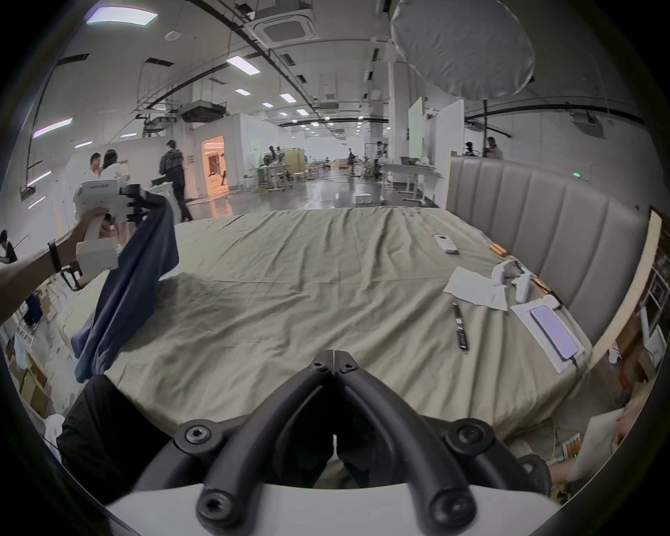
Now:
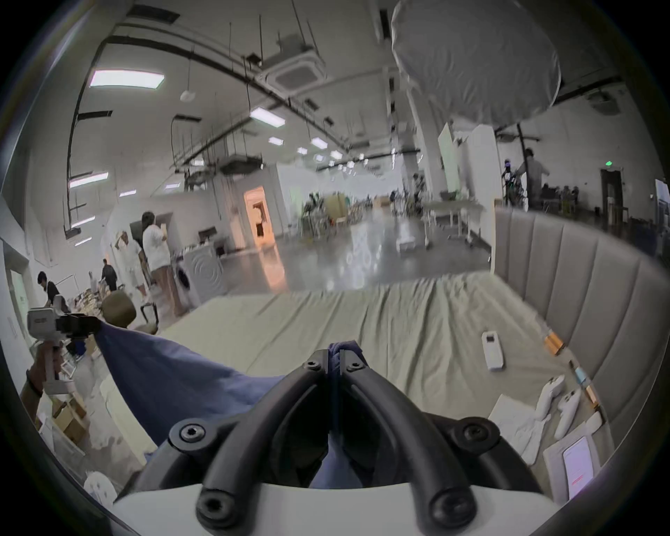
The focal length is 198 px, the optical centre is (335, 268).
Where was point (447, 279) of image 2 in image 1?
[403, 208]
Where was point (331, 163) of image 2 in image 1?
[294, 121]
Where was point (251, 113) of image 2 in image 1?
[228, 60]
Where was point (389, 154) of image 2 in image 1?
[356, 119]
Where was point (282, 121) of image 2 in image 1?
[257, 71]
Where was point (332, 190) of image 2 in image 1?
[292, 146]
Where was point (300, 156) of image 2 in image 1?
[264, 110]
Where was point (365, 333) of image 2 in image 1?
[333, 229]
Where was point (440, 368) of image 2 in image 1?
[402, 248]
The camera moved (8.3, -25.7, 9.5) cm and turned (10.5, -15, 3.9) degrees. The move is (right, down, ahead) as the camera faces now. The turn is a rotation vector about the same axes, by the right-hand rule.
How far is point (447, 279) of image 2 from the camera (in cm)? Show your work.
In image 1: (403, 208)
Lens distortion: too large to triangulate
Depth ~ 92.8 cm
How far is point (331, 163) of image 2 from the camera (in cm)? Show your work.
In image 1: (294, 121)
Lens distortion: too large to triangulate
Depth ~ 717.5 cm
